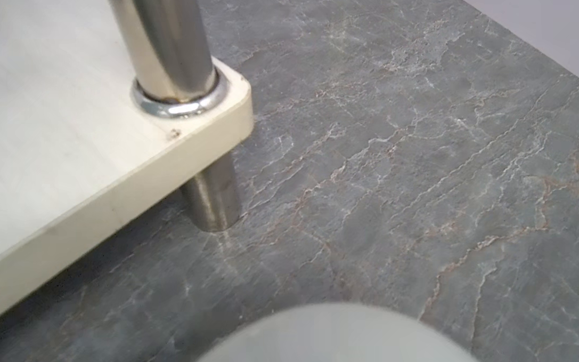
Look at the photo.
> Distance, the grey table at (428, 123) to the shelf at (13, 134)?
0.205 meters
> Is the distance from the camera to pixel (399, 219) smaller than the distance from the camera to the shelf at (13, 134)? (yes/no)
No
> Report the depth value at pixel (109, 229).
0.111 meters
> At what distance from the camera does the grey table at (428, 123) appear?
0.227 meters
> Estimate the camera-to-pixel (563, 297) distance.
0.150 meters
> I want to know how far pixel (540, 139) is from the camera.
0.221 meters
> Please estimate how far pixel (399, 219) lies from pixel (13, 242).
0.149 meters
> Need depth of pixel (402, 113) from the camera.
0.234 meters
